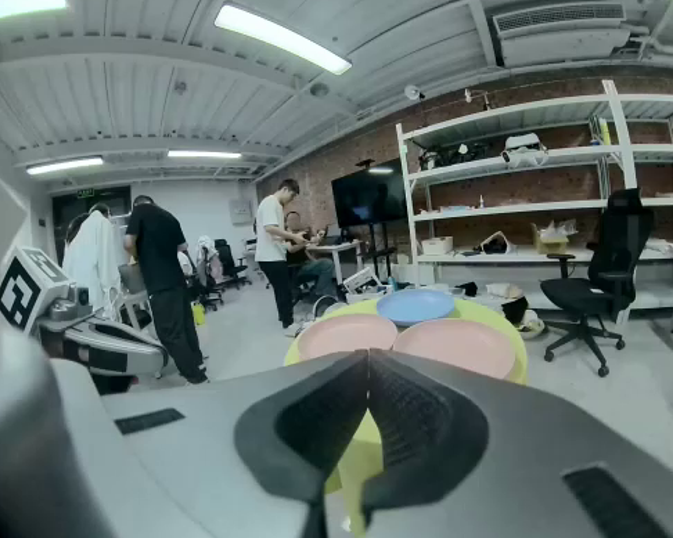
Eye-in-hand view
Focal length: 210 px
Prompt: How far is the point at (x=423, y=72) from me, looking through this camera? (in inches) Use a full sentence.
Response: The point at (x=423, y=72) appears at a camera distance of 70.1 inches.

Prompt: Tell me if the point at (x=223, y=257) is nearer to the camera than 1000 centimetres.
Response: yep

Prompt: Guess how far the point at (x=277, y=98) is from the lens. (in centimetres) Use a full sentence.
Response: Measured from the camera, the point at (x=277, y=98) is 227.6 centimetres away.

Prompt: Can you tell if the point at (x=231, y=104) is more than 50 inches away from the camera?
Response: yep

